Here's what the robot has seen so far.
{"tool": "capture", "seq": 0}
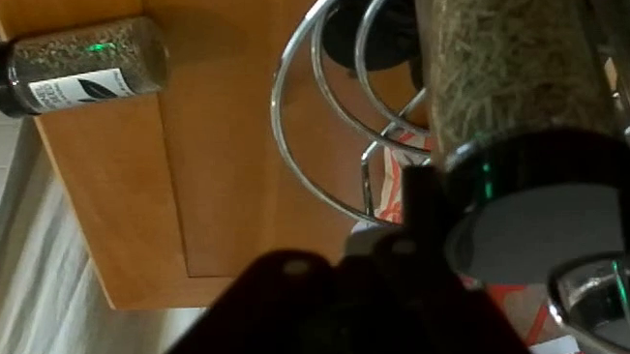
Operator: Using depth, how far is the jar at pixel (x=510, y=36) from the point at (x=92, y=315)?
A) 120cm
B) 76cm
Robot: A) 120cm
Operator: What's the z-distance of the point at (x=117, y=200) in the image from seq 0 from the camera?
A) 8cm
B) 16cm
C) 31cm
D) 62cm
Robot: D) 62cm
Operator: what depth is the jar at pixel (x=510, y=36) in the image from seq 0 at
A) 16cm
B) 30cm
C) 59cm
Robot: A) 16cm
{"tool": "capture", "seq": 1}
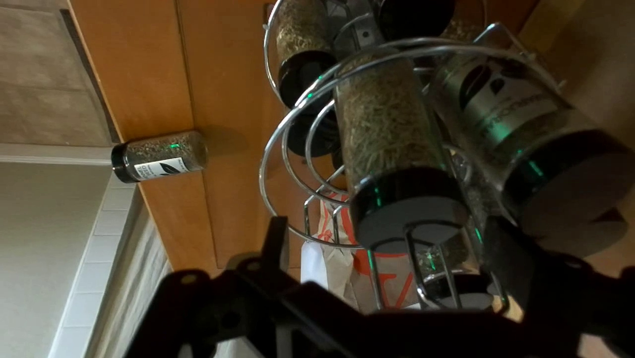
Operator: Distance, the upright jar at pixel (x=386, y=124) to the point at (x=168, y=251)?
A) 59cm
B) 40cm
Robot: A) 59cm
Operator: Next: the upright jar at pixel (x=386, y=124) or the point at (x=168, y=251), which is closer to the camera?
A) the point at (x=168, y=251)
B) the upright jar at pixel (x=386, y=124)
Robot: B) the upright jar at pixel (x=386, y=124)
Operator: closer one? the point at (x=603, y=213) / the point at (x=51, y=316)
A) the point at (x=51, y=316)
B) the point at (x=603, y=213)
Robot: B) the point at (x=603, y=213)
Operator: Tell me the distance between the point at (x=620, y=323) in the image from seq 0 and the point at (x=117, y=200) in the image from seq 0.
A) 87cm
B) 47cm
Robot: B) 47cm
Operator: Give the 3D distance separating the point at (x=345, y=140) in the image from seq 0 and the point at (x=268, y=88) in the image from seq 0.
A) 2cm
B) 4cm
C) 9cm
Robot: C) 9cm
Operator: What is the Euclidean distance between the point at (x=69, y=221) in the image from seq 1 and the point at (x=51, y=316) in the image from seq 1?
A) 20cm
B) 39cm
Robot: B) 39cm
